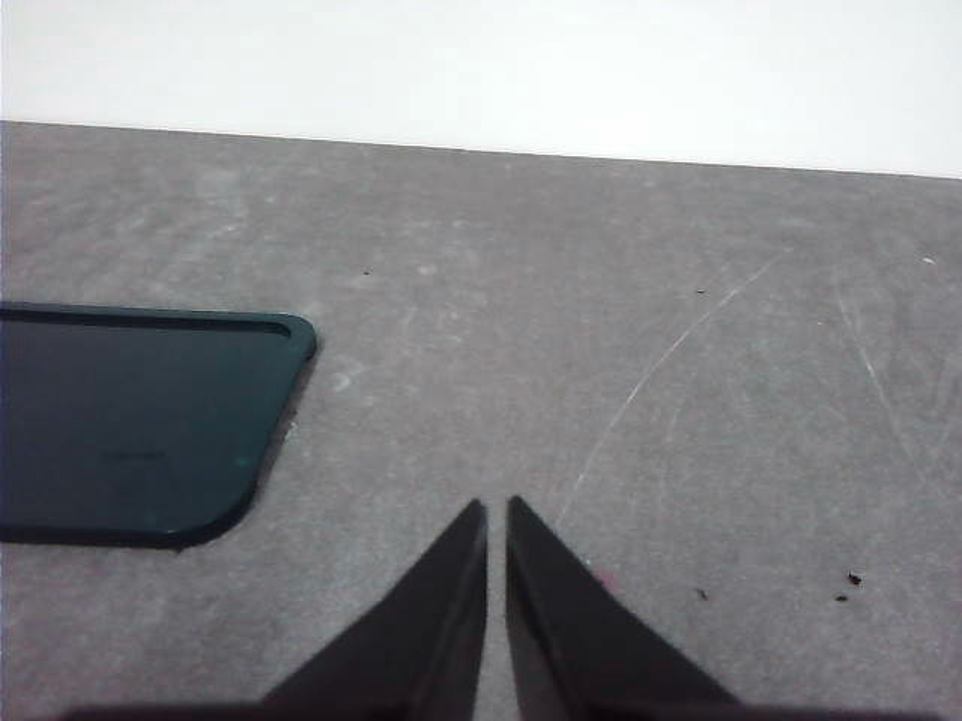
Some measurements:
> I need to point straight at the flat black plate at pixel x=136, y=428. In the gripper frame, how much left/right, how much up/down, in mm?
Left 160mm; down 67mm.
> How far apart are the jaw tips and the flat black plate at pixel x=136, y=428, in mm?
About 241mm.
